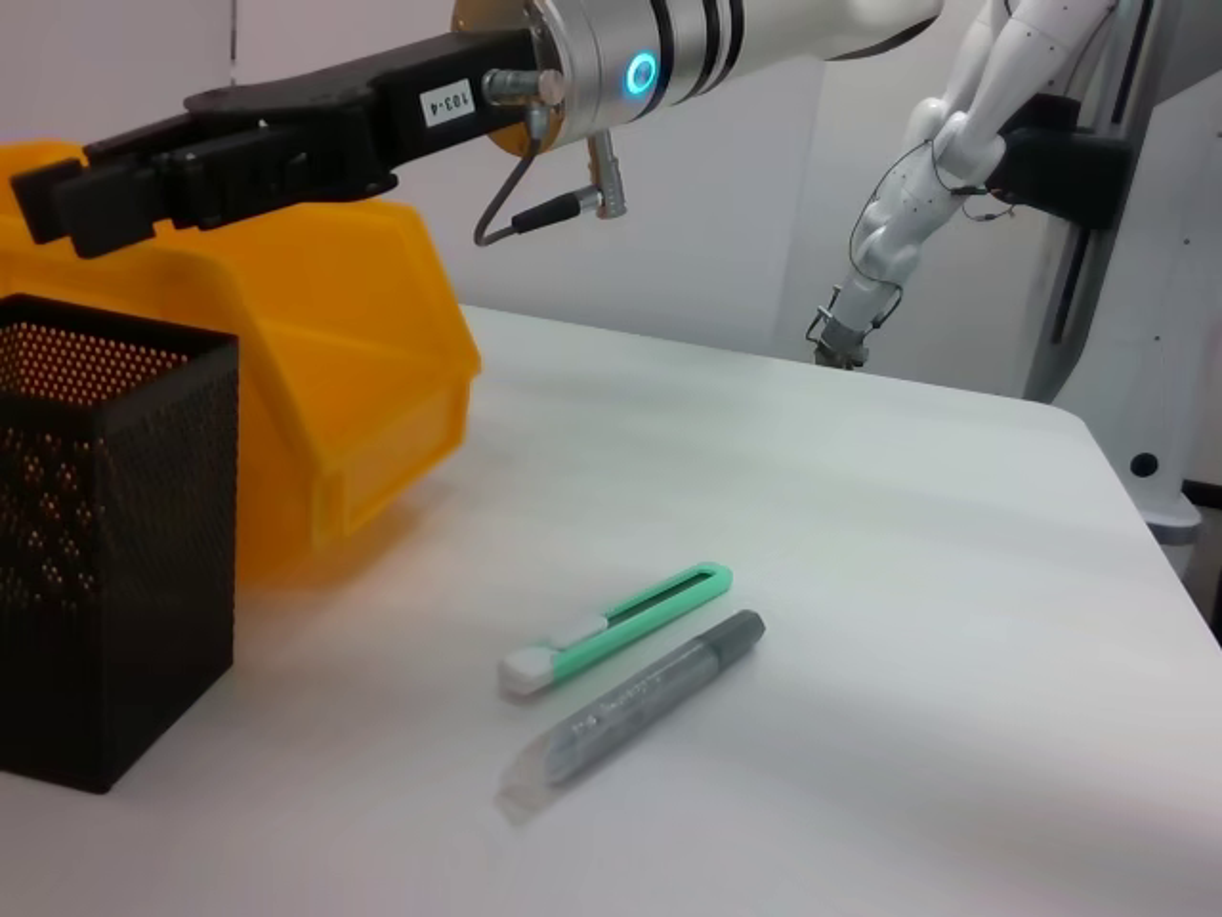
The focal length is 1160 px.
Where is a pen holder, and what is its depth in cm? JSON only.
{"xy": [117, 402], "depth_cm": 27.8}
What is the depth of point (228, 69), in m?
0.81
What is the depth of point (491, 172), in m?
0.82
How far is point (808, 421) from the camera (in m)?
0.67
